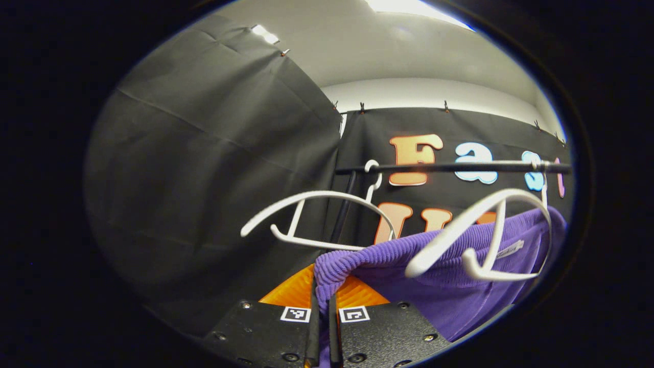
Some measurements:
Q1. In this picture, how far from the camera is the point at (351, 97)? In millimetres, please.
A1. 2227 millimetres

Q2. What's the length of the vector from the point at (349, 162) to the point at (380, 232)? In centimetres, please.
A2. 46.6 centimetres

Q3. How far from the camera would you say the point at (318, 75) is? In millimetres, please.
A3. 2101 millimetres

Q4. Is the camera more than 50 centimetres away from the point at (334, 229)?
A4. no

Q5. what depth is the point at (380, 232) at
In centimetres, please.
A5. 66.6 centimetres

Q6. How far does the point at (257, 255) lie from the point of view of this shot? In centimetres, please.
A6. 51.8 centimetres

